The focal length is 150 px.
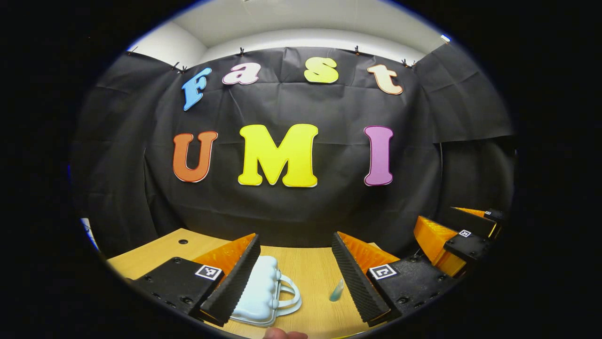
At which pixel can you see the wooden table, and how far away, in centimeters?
(310,268), 45.2 centimeters

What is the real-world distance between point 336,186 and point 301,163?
18.6 cm

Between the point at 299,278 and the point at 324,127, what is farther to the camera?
the point at 324,127

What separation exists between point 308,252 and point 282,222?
7.74 inches

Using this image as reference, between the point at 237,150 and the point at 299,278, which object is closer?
the point at 299,278

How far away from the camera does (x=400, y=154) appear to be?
2.021 ft

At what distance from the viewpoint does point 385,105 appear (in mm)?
633

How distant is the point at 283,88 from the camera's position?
630mm

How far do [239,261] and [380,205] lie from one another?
70.1 centimetres

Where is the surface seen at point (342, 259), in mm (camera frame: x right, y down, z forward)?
(35, 83, 100)

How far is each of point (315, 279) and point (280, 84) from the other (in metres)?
0.966

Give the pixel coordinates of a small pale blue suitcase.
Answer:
(263, 294)

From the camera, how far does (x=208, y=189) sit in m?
0.609

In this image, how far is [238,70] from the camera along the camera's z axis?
630 mm

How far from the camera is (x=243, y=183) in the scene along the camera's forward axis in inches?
23.96

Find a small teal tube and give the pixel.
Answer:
(336, 290)

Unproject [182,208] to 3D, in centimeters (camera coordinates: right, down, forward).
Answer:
(-64.0, 22.8, 60.1)

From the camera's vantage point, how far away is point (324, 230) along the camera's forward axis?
624mm

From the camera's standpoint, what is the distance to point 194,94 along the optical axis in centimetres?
61.5
